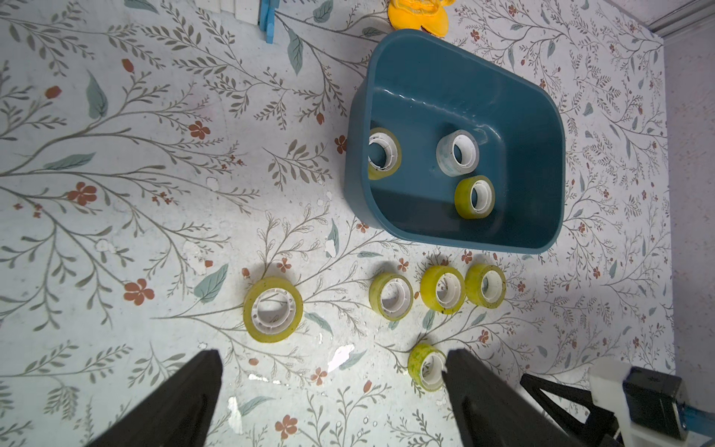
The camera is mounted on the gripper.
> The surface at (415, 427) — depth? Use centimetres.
It's about 27.7 centimetres away.
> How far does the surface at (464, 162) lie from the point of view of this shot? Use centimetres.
About 30.5 centimetres.
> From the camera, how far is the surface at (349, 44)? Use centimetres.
Somewhere near 27.0 centimetres.
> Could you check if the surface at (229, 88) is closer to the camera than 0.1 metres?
no
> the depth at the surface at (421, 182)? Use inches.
Close to 11.5 inches.
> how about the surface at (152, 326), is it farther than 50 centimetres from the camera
no
